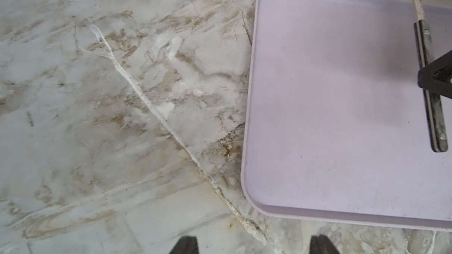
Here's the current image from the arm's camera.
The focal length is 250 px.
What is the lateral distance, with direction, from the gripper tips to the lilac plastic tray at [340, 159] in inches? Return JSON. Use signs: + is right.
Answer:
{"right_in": 3}
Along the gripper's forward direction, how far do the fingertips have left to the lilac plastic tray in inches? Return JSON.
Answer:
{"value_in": 6}
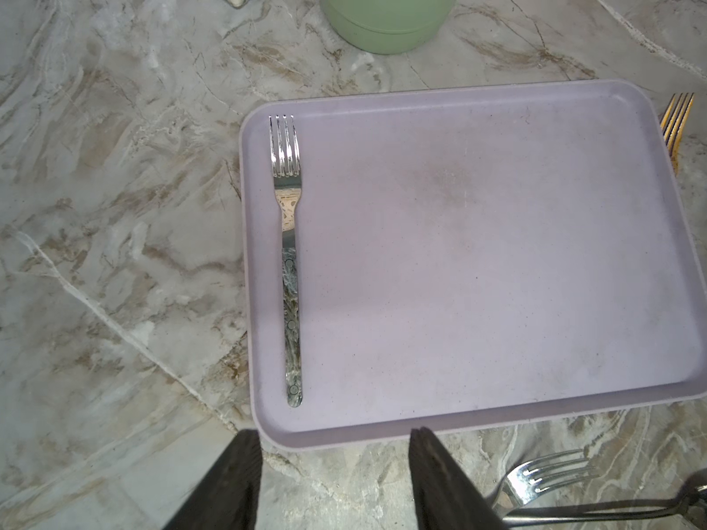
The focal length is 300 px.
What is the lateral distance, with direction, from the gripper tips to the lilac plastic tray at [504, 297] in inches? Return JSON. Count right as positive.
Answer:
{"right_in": 5}
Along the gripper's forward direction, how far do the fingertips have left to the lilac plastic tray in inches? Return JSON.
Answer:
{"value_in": 6}
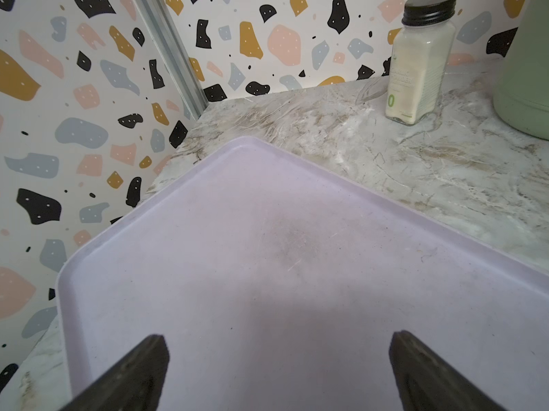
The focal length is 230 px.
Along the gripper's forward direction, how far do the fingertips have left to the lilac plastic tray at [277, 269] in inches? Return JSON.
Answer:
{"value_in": 4}
